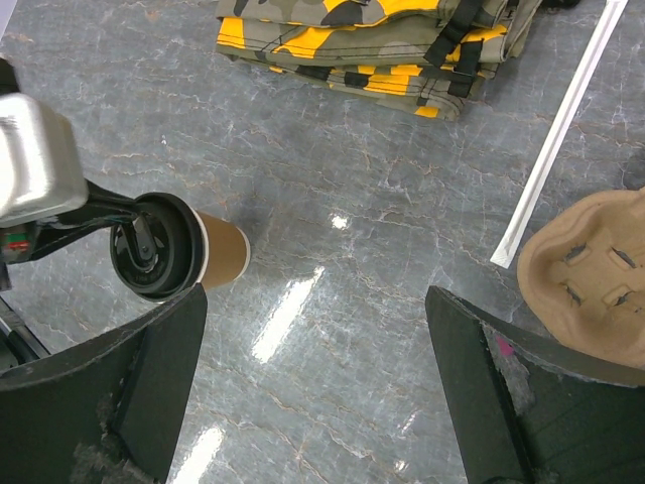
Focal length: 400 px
[INFO] Distance (the spot at (314, 41), the spot at (342, 149)) (centimeters): 9.9
[INFO] the spot at (373, 445) depth (from camera) (centimeters): 35.3
[INFO] distance from camera to the takeout coffee (centimeters): 34.7
